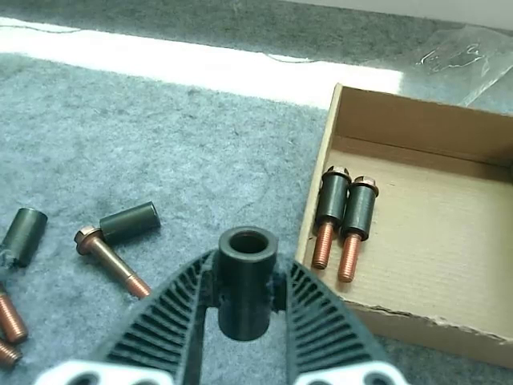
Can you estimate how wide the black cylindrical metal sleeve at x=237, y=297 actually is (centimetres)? 1.8 cm
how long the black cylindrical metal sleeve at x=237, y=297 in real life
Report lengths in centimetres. 3.8 cm
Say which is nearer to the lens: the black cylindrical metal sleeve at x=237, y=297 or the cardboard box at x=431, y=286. The black cylindrical metal sleeve
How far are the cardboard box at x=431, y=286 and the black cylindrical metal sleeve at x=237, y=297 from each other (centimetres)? 15.9 cm
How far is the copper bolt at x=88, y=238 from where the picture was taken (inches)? 8.8 in
